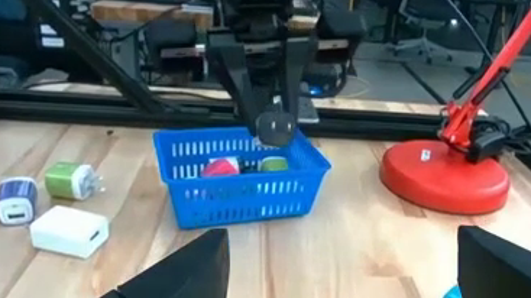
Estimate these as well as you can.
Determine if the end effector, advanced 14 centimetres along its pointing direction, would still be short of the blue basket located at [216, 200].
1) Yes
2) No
1
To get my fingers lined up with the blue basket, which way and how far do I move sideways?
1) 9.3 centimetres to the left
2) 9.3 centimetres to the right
1
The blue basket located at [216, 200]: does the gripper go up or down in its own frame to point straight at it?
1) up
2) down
2
